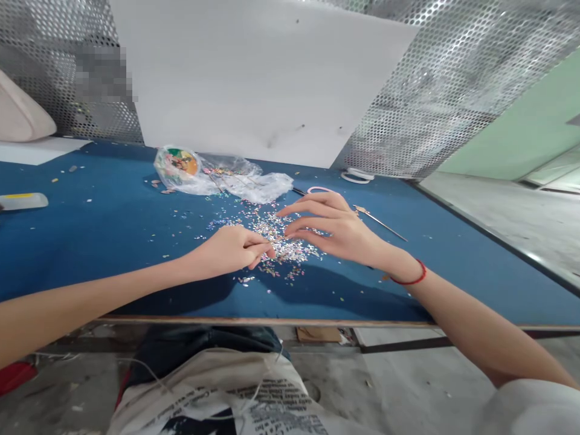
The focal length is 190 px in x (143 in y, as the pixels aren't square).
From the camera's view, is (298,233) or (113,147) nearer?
(298,233)

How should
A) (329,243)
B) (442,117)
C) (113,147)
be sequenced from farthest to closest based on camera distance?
(442,117)
(113,147)
(329,243)

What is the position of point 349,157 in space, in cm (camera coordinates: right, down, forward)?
(19.6, -27.2, 73.0)

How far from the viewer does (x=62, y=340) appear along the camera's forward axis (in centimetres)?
61.9

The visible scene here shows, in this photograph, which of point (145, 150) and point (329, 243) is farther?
point (145, 150)

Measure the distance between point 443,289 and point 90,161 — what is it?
2.391 feet

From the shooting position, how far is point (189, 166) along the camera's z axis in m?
0.392

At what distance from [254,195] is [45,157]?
52.0 centimetres

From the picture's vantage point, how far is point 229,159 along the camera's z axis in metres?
0.549

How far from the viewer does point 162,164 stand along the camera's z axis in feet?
1.157

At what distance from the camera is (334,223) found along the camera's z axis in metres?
0.231

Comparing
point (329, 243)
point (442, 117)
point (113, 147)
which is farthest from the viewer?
point (442, 117)

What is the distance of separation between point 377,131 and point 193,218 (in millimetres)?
647

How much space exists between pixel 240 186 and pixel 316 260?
0.278 metres

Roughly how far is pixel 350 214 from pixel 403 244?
0.855ft

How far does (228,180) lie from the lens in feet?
1.511

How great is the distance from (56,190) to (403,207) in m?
0.809

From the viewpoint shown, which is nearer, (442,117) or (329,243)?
(329,243)

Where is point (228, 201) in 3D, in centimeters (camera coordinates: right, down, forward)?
(-13.1, -4.4, 38.9)

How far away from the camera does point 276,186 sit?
0.444 m

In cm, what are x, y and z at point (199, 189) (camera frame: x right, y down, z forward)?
(-19.8, -8.4, 39.3)

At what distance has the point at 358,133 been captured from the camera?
0.645m

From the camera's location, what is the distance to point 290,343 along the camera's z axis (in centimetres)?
92.2
